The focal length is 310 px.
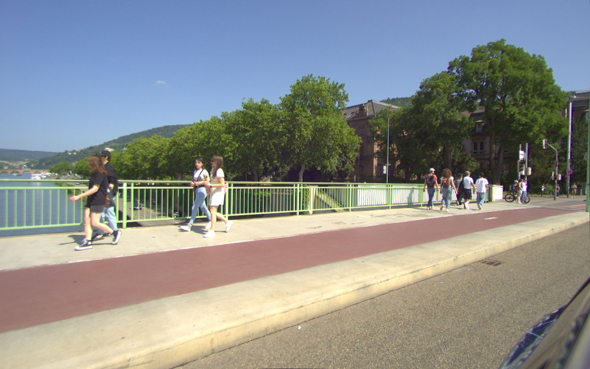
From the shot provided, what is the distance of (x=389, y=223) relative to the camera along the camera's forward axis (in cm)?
863

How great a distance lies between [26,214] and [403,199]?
41.7ft

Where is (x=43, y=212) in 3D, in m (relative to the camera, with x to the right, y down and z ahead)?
(-4.91, 0.59, 6.04)

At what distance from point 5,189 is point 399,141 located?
47.6 metres

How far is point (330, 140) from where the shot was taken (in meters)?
40.1

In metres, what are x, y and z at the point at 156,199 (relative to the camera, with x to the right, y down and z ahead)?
(-3.17, 0.42, 7.21)

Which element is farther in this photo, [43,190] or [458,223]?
[458,223]

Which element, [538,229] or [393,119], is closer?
[538,229]

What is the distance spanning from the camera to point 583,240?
8.11m

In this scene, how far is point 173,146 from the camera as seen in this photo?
71027 millimetres

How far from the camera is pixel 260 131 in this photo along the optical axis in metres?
40.1

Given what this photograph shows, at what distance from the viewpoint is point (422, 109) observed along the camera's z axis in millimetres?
47582

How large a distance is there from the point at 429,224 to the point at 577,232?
482 cm

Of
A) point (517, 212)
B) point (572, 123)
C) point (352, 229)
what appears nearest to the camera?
point (352, 229)

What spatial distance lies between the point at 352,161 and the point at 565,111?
34.5 meters

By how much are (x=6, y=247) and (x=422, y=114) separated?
4737 cm

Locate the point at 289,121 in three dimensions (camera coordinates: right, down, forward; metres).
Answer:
(-0.15, -7.48, 39.81)

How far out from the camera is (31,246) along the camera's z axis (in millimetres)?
5181

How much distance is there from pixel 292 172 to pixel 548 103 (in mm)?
44134

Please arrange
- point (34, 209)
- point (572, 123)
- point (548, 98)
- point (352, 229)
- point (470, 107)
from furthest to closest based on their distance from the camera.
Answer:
point (470, 107)
point (572, 123)
point (548, 98)
point (352, 229)
point (34, 209)

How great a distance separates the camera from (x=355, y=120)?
242 feet

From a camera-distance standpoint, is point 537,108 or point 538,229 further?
point 537,108

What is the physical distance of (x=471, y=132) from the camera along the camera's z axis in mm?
48867
